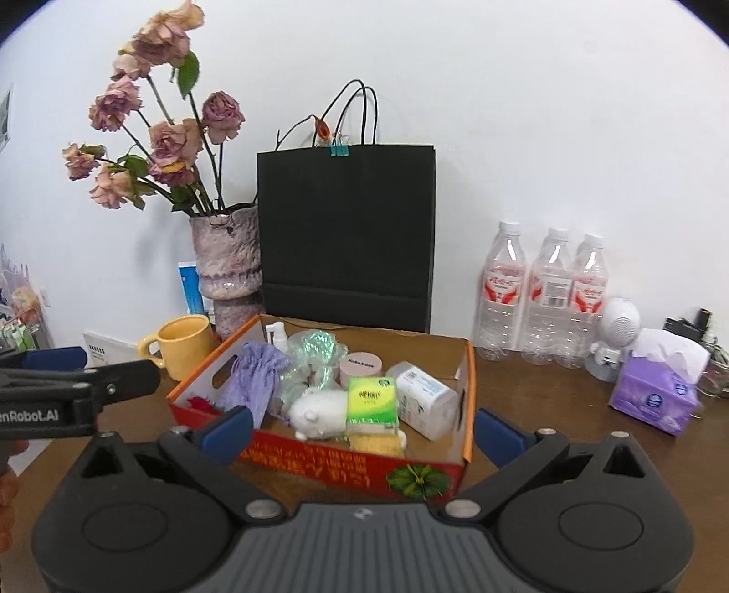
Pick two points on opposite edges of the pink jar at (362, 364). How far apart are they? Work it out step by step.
Actual size ≈ 5.8 cm
Edge pixels: (339, 373), (380, 359)
Size in pixels = sqrt((380 - 339)^2 + (373 - 359)^2) = 43 px
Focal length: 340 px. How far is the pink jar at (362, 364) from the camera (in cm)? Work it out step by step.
Depth = focal length * actual size / size in pixels = 340 * 5.8 / 43 = 45.9 cm
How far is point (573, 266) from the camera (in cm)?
44.7
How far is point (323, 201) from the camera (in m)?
0.427
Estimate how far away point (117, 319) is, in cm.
86.5
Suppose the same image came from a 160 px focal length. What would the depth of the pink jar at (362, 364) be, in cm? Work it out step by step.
Depth = focal length * actual size / size in pixels = 160 * 5.8 / 43 = 21.6 cm
